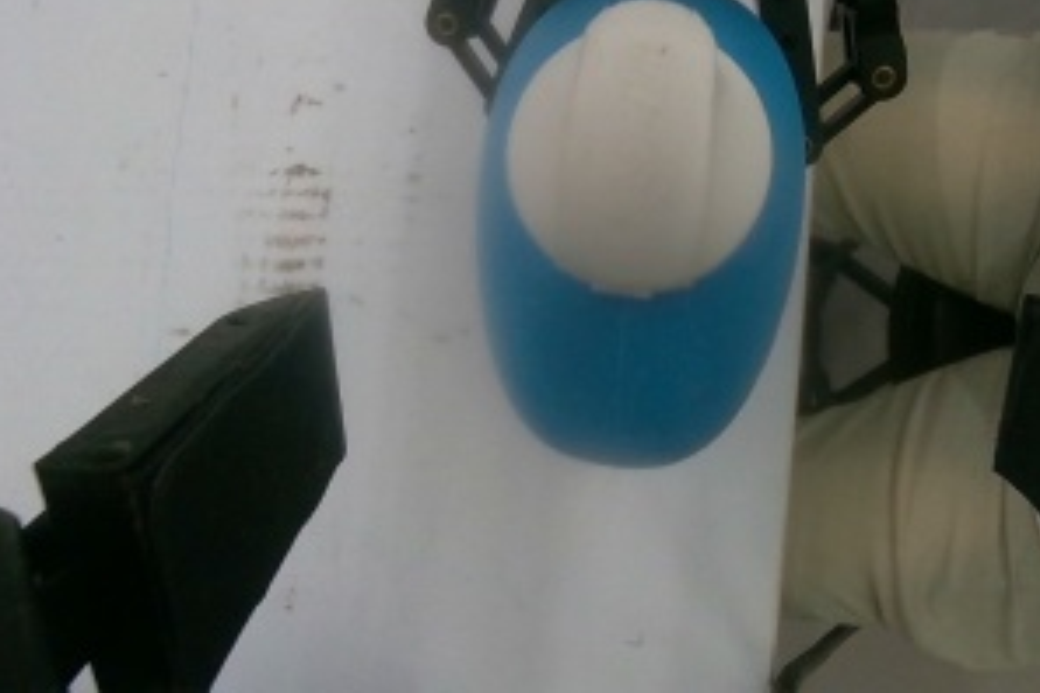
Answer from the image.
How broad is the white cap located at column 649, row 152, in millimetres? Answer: 37
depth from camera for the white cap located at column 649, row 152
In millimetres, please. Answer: 98
